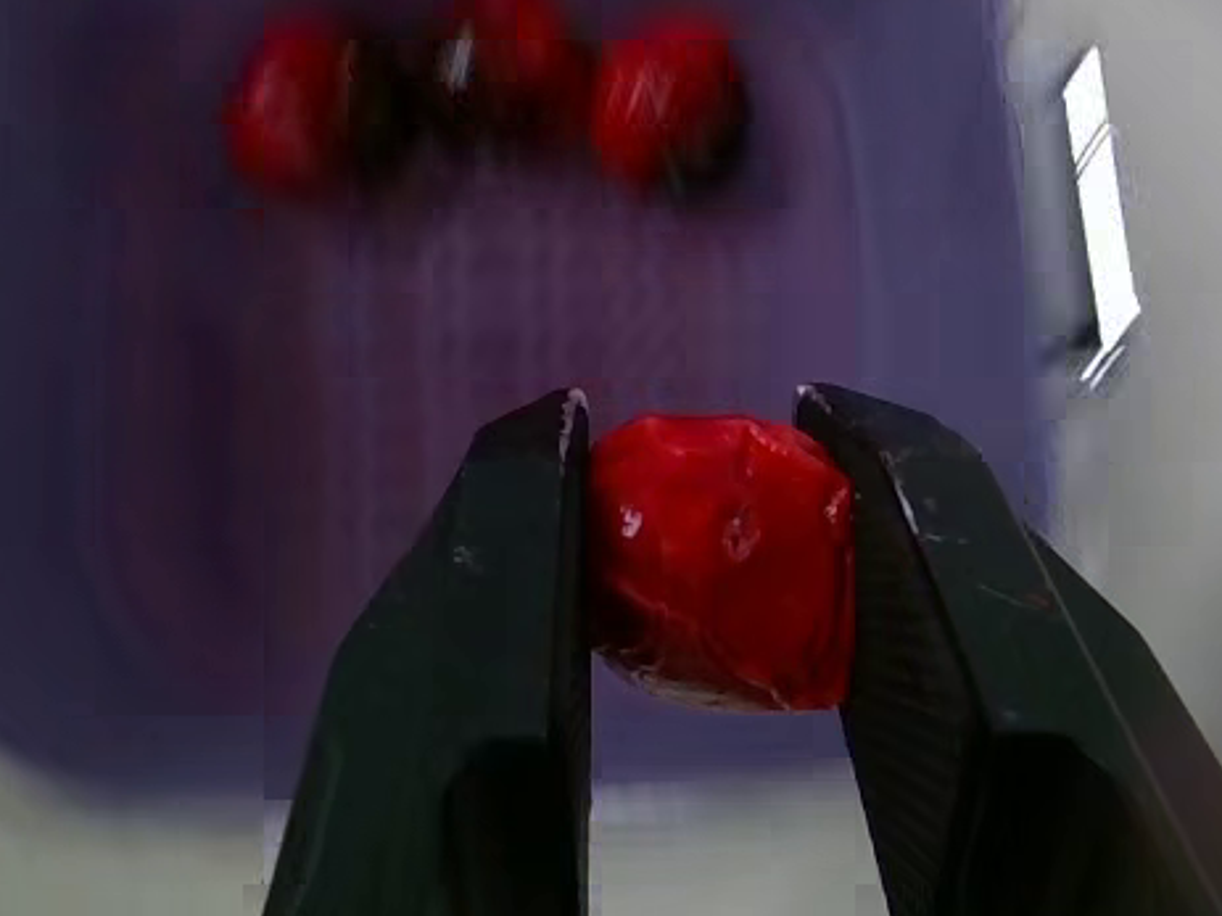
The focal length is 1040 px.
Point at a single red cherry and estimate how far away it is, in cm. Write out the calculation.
Position in the image: (721, 558)
Opposite edges: (721, 415), (721, 706)
Size in the image = 706 - 415 = 291 px
Real size ~ 2.2 cm
Depth = focal length * real size / size in the image = 1040 * 2.2 / 291 = 7.9 cm
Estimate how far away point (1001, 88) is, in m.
0.15
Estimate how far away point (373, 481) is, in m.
0.18
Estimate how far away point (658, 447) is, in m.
0.08
